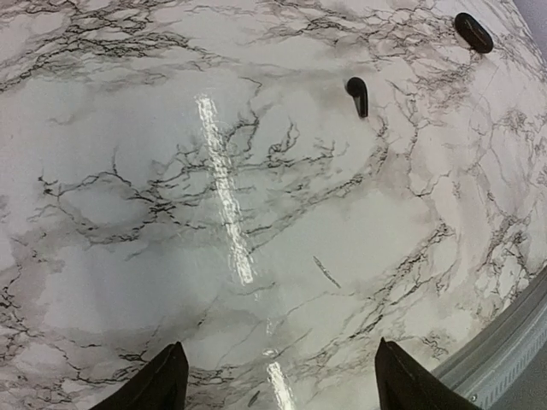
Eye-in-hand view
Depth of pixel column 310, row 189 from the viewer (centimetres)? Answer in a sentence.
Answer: Pixel column 310, row 189 sits about 18.6 centimetres away.
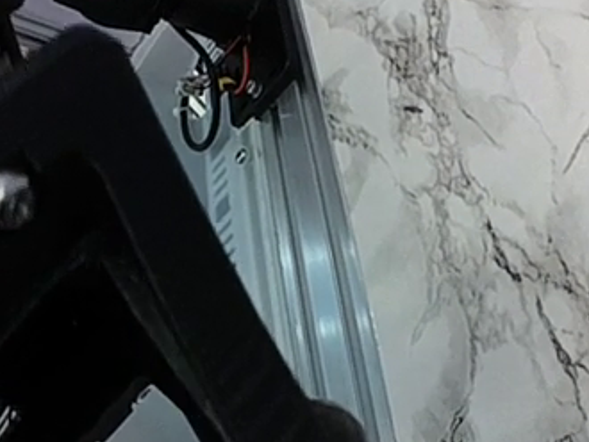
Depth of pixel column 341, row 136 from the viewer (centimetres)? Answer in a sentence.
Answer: Pixel column 341, row 136 sits about 32.8 centimetres away.
